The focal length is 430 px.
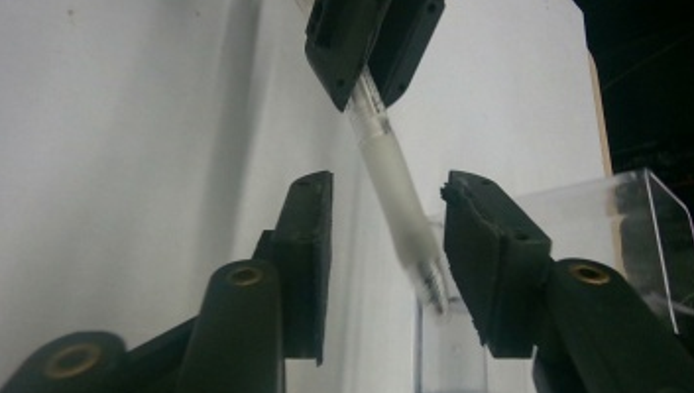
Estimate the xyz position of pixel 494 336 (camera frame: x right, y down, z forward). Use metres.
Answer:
(0.028, 0.027, 0.082)

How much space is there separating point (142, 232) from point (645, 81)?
150.5 centimetres

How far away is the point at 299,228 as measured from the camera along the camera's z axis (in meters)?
0.076

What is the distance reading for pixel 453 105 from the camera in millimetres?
264

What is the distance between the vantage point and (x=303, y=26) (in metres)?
0.191

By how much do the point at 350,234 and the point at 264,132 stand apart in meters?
0.056

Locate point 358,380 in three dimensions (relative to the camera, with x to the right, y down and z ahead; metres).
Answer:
(0.005, 0.073, 0.172)

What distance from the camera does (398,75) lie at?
132 millimetres

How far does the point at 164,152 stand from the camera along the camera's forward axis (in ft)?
0.452

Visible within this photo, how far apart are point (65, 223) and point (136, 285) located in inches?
1.01

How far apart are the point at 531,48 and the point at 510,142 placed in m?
0.124

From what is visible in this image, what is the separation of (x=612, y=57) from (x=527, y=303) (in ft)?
4.868

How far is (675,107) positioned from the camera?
4.088 ft

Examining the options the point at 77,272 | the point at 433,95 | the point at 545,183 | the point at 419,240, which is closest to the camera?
the point at 419,240

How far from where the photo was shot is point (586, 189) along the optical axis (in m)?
0.159

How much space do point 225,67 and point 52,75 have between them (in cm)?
5.6

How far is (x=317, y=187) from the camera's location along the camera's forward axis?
0.304 ft

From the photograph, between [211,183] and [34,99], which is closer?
[34,99]

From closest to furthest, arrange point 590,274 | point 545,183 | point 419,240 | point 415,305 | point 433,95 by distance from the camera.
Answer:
point 590,274 → point 419,240 → point 415,305 → point 433,95 → point 545,183

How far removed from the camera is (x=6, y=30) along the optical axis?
0.116 m

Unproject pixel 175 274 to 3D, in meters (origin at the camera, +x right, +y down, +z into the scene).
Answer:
(-0.053, 0.024, 0.133)

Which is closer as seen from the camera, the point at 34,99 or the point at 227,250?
the point at 34,99

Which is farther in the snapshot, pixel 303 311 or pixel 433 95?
pixel 433 95
